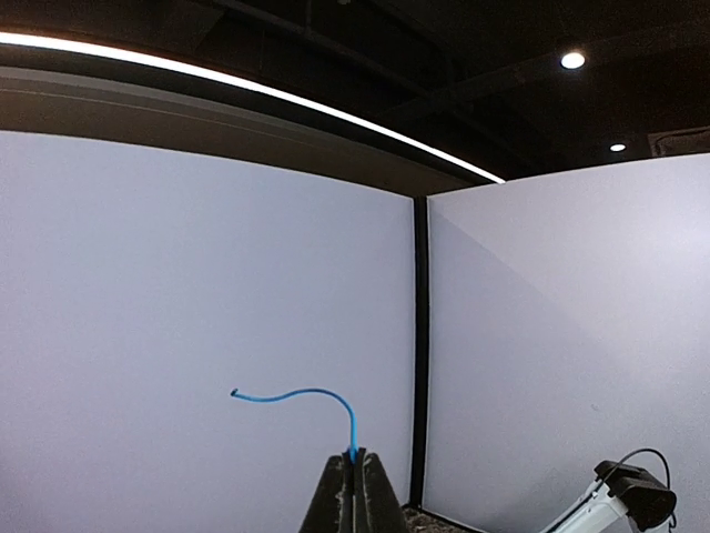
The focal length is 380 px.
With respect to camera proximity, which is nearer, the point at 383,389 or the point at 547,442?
the point at 547,442

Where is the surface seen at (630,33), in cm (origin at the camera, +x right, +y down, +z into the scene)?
(189.6, -155.5, 169.5)

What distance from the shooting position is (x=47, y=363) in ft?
1.548

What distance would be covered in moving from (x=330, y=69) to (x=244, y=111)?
0.862 m

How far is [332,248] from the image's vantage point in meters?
0.881

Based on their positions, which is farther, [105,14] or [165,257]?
[105,14]

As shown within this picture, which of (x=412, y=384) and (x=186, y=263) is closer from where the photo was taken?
(x=186, y=263)

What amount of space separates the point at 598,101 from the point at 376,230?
3072 mm

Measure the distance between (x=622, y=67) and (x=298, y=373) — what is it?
3196mm

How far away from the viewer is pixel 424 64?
2.809m

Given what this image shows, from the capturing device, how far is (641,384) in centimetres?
61.7

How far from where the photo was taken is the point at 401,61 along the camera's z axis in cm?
267.2

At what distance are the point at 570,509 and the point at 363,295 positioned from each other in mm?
664

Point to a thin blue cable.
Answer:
(316,389)

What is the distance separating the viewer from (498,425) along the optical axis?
88.3cm

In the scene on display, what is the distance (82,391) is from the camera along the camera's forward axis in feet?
1.669

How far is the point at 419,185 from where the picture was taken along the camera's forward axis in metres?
3.736

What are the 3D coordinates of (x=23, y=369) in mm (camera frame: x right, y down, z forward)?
(-515, 162, 443)
